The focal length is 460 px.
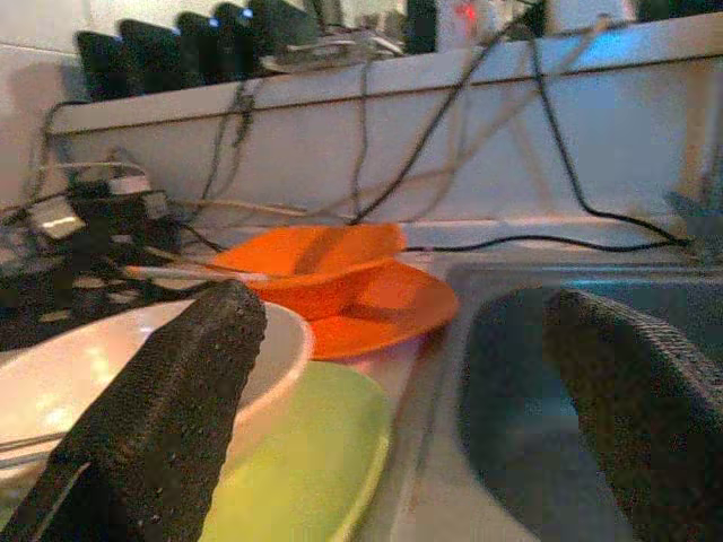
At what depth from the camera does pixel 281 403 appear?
201 mm

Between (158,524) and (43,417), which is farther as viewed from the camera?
(43,417)

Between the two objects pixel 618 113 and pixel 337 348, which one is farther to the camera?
pixel 618 113

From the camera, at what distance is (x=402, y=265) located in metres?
0.489

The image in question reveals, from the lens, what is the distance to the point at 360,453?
9.06 inches

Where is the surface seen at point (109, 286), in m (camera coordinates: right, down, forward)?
(-0.309, 0.017, 0.545)

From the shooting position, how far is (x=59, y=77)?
0.728m

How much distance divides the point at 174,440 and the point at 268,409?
5.18 inches

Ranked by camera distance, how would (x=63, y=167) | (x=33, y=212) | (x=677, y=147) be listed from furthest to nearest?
(x=63, y=167) → (x=33, y=212) → (x=677, y=147)

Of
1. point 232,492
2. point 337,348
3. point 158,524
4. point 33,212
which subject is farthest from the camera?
point 33,212

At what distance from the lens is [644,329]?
0.075 metres

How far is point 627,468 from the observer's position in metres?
0.074

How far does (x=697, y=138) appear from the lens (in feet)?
1.490

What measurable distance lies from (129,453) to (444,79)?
20.01 inches

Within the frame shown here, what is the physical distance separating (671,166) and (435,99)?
0.839 ft

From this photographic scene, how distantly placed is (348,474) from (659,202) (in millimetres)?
452

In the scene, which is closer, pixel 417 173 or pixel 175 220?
pixel 417 173

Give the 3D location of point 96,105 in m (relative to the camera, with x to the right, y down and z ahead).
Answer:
(-0.397, -0.245, 0.667)

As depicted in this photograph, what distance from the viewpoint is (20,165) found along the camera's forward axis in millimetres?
675

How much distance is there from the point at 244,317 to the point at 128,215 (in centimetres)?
59.6

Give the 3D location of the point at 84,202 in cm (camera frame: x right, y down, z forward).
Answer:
(-37.3, -9.2, 60.0)

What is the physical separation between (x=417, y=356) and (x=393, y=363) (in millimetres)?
20

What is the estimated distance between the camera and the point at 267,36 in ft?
1.961
